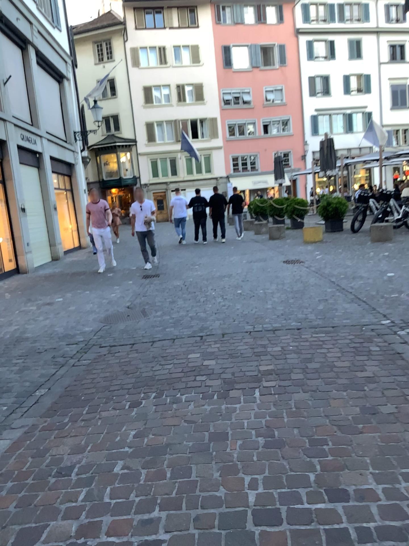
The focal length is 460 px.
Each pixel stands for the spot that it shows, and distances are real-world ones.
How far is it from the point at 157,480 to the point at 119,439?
500mm

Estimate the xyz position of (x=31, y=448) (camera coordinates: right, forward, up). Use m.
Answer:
(-0.97, 2.58, -1.02)

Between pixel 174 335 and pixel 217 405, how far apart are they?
1710 mm

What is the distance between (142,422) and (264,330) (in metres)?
1.85

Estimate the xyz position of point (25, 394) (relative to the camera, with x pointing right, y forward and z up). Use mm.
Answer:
(-1329, 3406, -951)

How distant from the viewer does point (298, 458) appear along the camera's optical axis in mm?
2131

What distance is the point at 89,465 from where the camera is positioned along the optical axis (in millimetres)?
2307

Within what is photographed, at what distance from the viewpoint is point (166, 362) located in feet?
12.2

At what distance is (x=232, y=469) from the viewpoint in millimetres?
2100

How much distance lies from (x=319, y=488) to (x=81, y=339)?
10.9ft

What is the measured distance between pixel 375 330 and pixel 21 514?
3053mm

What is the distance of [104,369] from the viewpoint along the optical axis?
12.3 feet

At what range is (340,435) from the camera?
2301mm

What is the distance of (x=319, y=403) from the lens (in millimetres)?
2678

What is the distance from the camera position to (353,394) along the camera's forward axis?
275 centimetres

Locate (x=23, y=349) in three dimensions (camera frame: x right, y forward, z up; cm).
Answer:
(-179, 453, -82)

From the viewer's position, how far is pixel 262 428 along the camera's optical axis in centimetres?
244
